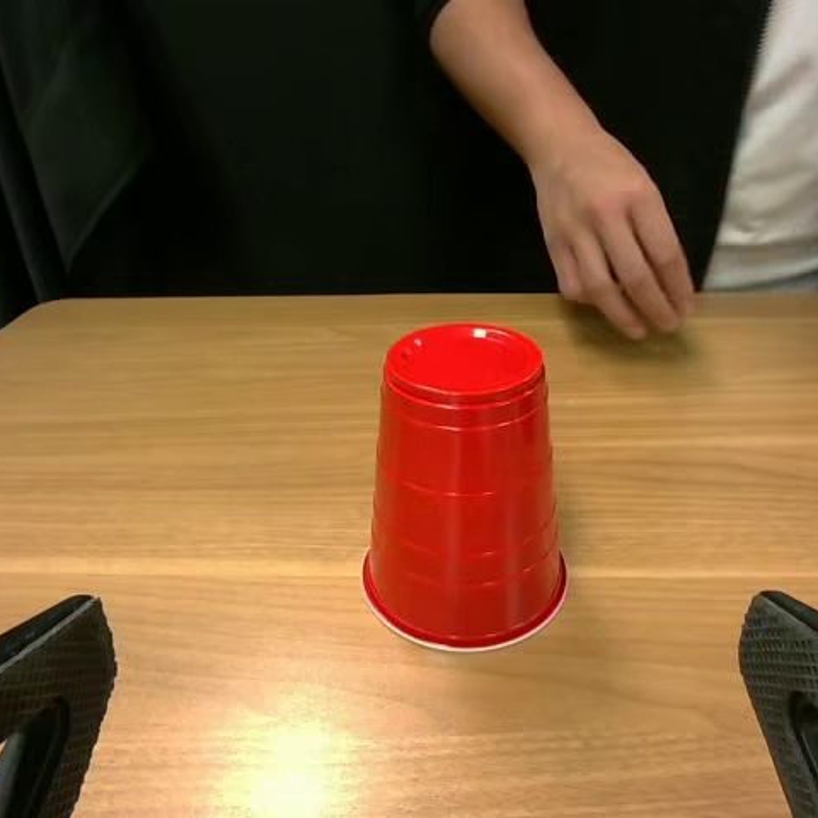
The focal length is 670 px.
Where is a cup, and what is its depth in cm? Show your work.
Pixel: (466, 566)
Endpoints: (464, 324), (464, 650)
Size in the image = 650 - 324 = 326 px
Actual size ~ 13.6 cm
Depth = focal length * actual size / size in the image = 670 * 13.6 / 326 = 28.0 cm
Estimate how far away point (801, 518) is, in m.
0.340
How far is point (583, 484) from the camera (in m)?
0.371
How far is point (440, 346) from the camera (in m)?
0.268
